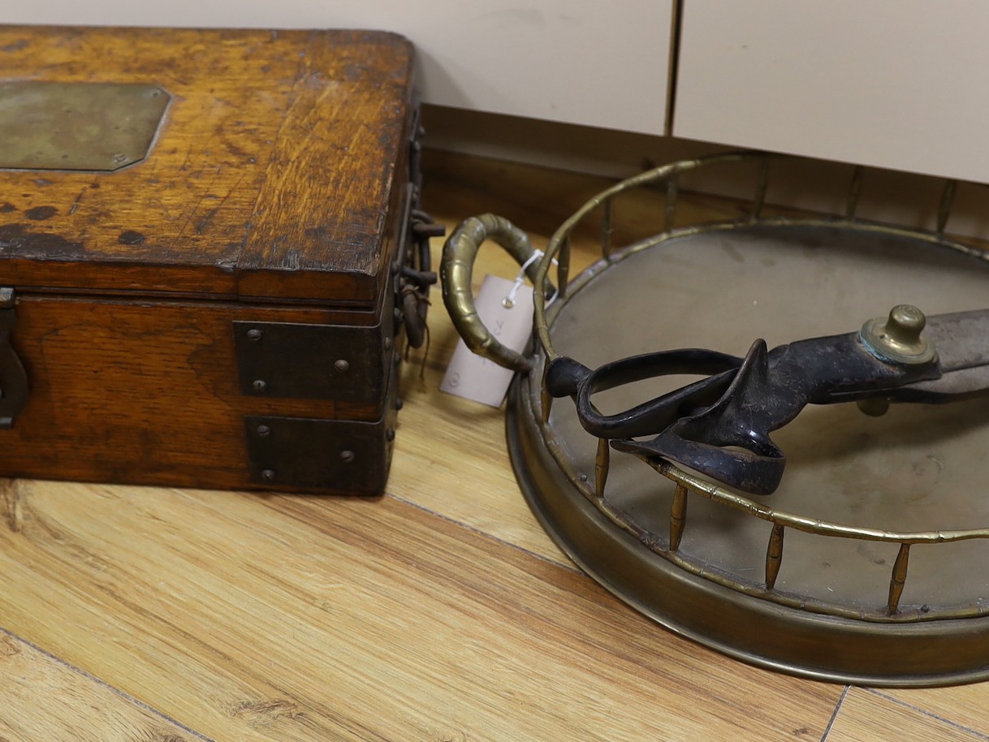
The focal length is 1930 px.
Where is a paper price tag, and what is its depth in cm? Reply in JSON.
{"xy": [506, 332], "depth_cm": 101.0}
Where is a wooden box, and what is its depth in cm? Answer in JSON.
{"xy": [41, 253], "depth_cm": 87.4}
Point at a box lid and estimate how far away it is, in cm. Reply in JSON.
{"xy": [62, 163], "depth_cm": 93.2}
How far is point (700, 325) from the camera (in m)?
0.985
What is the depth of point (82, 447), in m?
0.946
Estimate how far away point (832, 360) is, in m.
0.867
